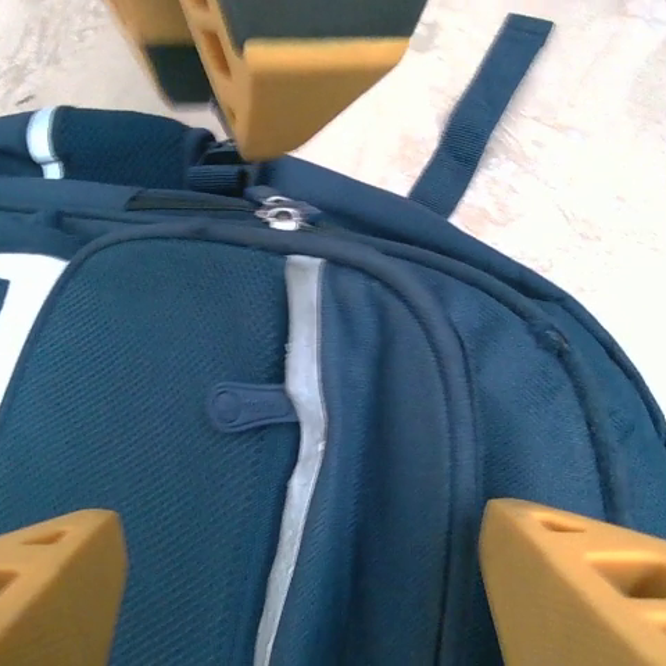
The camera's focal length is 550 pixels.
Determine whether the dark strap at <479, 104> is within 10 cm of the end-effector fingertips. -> no
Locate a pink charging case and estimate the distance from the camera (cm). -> not in frame
